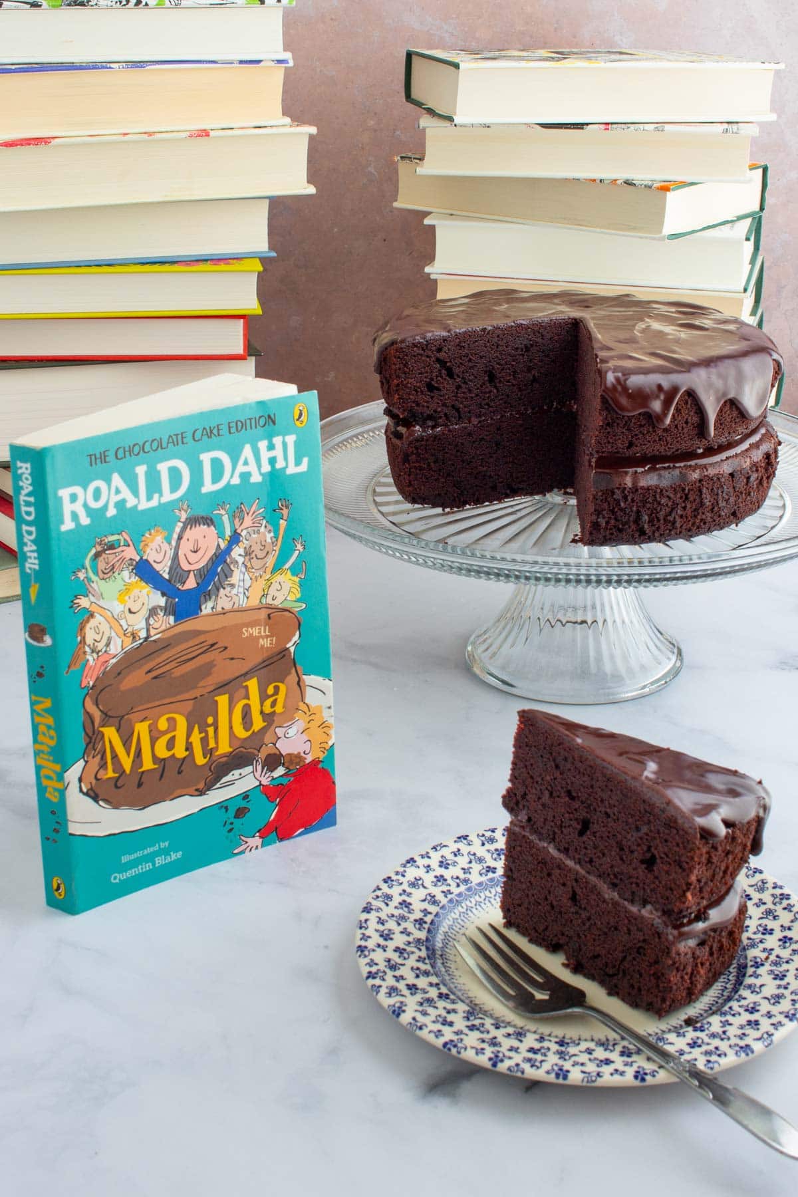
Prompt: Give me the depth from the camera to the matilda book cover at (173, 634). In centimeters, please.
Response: 79.1cm.

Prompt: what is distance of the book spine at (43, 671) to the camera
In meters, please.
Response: 0.766m.

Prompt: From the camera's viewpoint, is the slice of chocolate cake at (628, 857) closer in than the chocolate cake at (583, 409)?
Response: Yep.

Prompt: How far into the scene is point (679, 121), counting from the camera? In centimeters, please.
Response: 108.2cm.

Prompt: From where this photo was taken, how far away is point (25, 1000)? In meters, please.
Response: 0.751m.

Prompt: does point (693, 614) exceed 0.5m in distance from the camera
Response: Yep.

